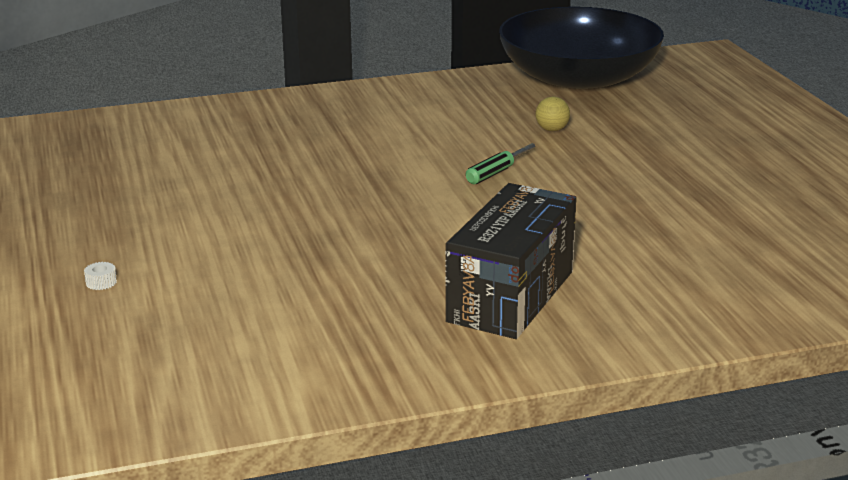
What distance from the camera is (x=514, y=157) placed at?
4.597 feet

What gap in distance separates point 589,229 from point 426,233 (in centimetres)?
15.4

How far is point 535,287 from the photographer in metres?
1.112

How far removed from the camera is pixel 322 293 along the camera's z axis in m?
1.166

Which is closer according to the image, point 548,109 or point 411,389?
point 411,389

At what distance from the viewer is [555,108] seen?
146.1 cm

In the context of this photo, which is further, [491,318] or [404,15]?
[404,15]

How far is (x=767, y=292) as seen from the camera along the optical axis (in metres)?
1.163

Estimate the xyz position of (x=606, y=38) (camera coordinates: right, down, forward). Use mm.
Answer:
(228, -252, 1688)

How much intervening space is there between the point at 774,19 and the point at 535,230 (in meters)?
3.784

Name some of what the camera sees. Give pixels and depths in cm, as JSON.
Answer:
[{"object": "bowl", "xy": [580, 41], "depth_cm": 169.4}, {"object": "box", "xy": [510, 259], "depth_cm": 106.5}]

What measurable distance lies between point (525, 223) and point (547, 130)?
384 millimetres

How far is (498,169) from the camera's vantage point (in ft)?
4.512

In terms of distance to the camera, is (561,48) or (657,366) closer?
(657,366)

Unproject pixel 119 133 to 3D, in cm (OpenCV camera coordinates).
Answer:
(-33.5, -11.7, 148.7)

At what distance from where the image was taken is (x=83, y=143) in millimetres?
1463

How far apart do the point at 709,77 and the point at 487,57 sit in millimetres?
1649

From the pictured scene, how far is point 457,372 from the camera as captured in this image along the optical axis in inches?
41.46
